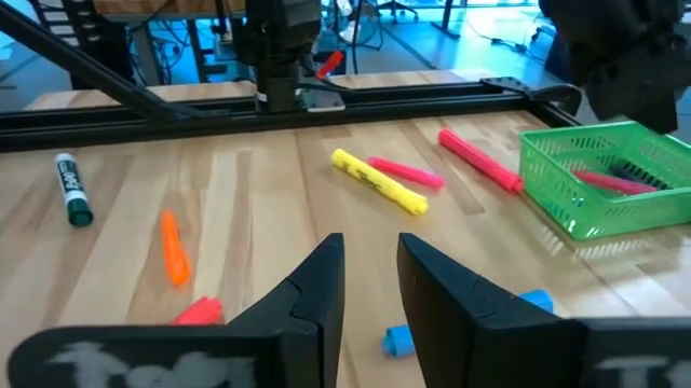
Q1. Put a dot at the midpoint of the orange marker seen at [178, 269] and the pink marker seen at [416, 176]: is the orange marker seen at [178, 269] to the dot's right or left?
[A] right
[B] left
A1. B

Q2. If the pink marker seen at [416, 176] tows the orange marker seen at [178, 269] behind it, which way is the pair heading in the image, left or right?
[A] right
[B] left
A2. A

